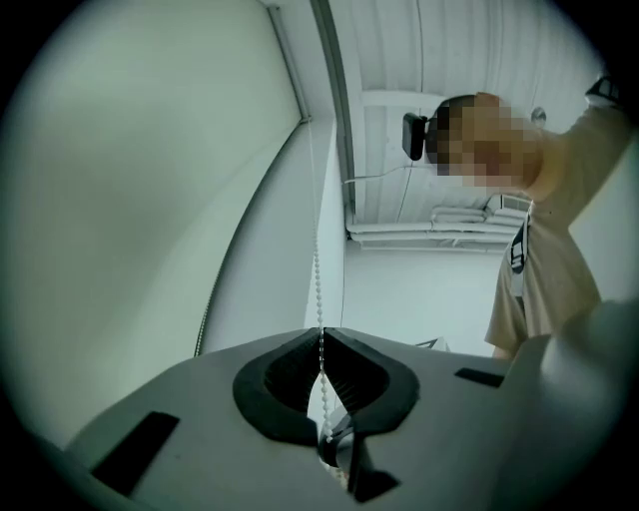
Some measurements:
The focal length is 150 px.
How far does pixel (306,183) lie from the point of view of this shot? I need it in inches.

16.5 in.

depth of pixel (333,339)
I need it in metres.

0.085 m.

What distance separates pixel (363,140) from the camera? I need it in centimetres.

100.1 cm.

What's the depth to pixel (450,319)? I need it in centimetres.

138.5 cm.

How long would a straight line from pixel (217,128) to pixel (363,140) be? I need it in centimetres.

115.6 cm.

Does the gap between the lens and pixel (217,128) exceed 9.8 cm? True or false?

True.

